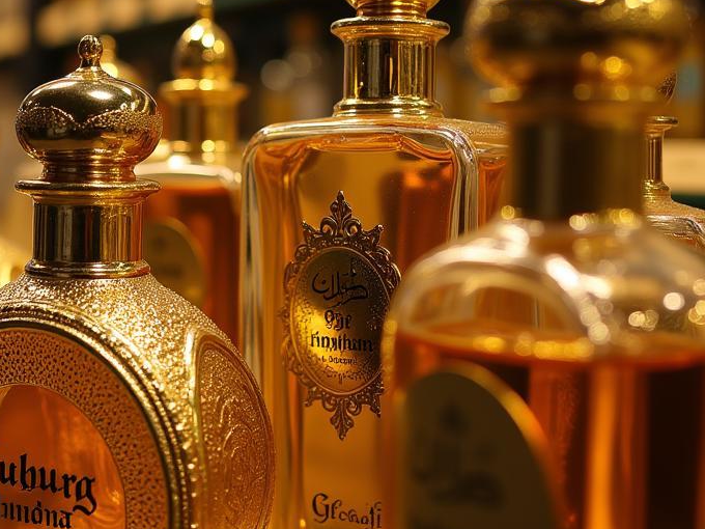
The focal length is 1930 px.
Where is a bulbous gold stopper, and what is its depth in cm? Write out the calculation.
Pixel: (577, 26)
Edges: (467, 24), (685, 30)
Size in pixels = √((685 − 467)² + (30 − 24)²) = 218 px
True size ≈ 3.6 cm
Distance = focal length × true size ÷ size in pixels = 1930 × 3.6 ÷ 218 = 31.9 cm
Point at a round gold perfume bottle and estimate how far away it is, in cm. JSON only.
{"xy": [82, 429], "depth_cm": 40.3}
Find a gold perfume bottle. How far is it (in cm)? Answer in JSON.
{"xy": [350, 273], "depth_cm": 41.8}
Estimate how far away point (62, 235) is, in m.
0.403
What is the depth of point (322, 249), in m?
0.422
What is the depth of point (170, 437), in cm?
38.2
